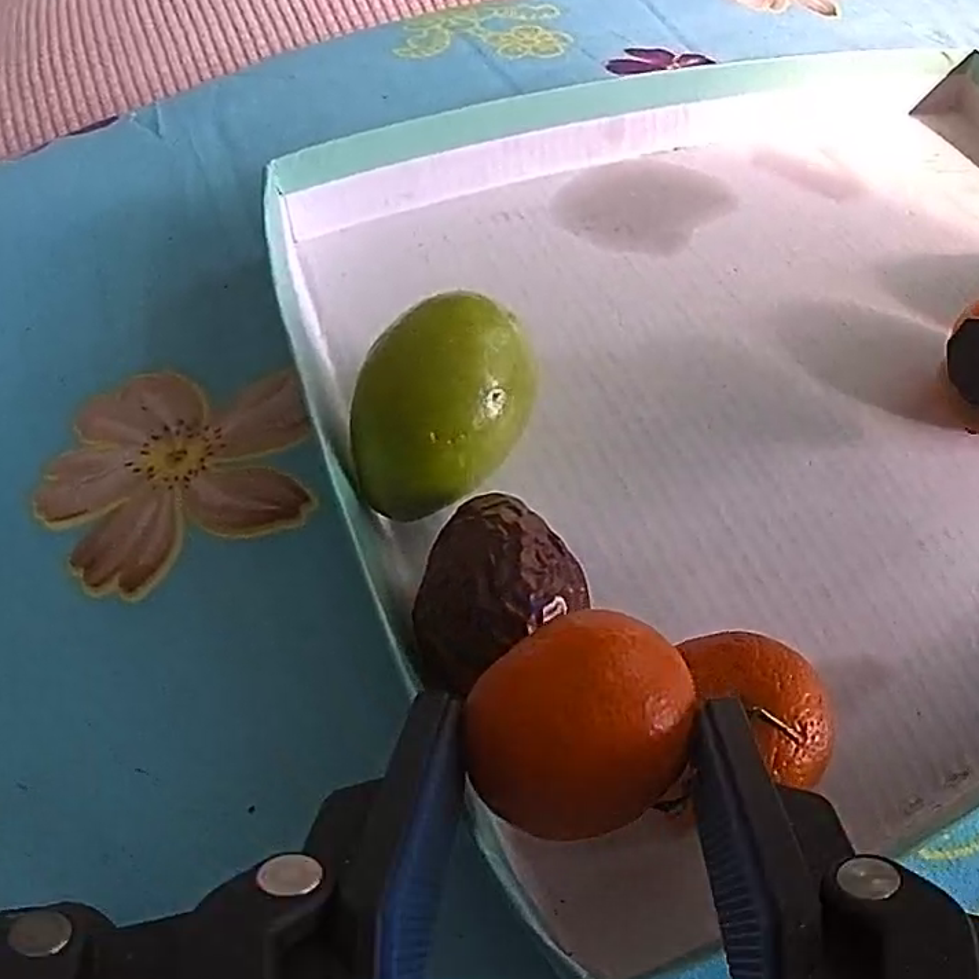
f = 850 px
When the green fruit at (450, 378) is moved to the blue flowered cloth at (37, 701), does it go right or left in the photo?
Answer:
left
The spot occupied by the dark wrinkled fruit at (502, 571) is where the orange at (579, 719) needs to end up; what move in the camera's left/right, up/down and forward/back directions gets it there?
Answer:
left 1.3cm; up 1.6cm; forward 4.3cm
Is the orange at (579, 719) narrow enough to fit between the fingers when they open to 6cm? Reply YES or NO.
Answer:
YES
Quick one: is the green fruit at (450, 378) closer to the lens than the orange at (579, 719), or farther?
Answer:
farther
